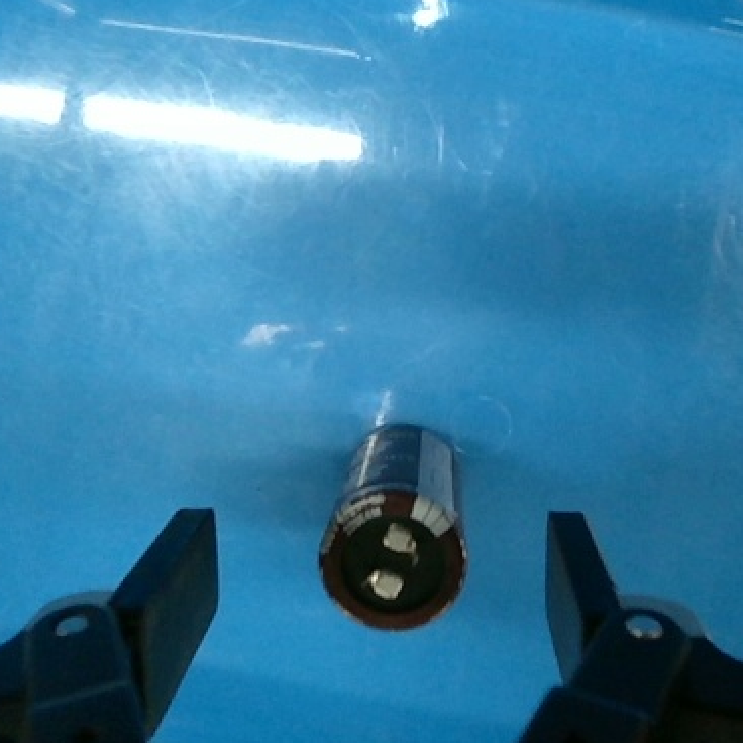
grip width for the capacitor:
3 cm
line length the blue tray near (231, 126) to the capacitor near (392, 552):
11 cm
